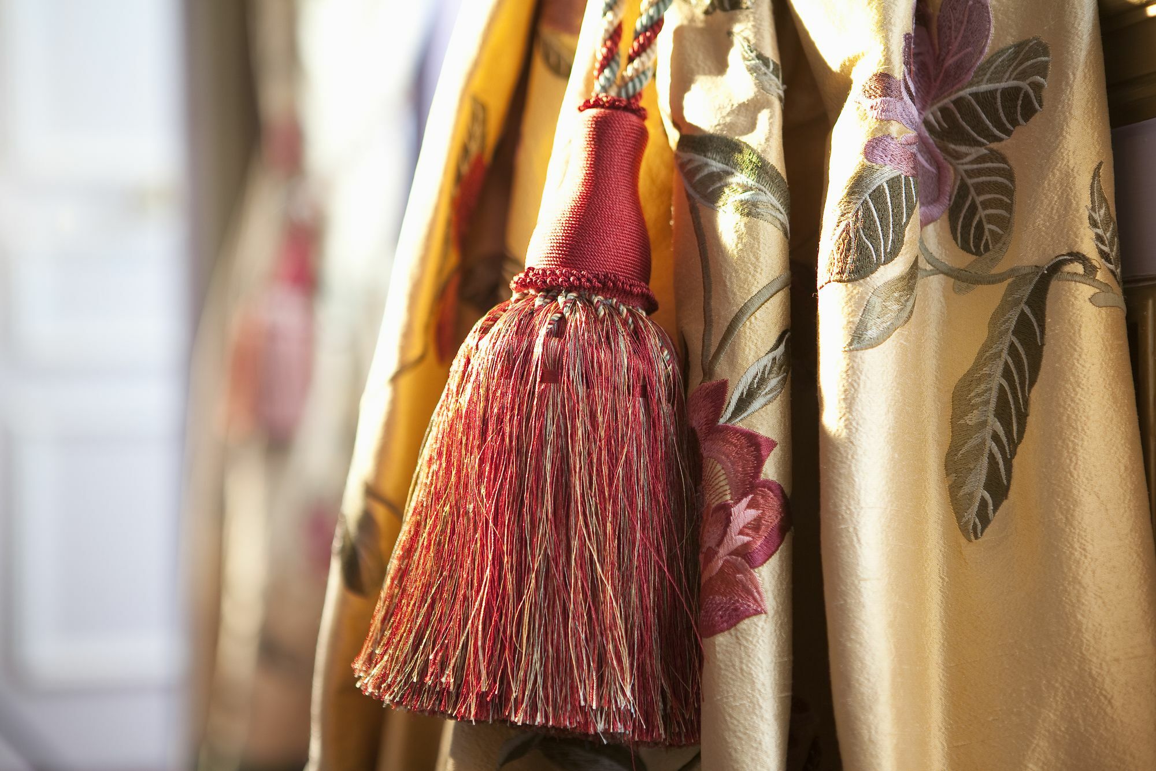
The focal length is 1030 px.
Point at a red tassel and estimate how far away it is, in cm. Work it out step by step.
Position in the image: (557, 493)
Opposite edges: (525, 720), (603, 100)
Span in the image = √((603 - 525)² + (720 - 100)²) = 625 px
Real span ≈ 15.5 cm
Distance = focal length × real span / span in the image = 1030 × 15.5 / 625 = 25.5 cm
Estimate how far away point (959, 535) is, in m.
0.270
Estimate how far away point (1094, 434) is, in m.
0.255
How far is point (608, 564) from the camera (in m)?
0.246
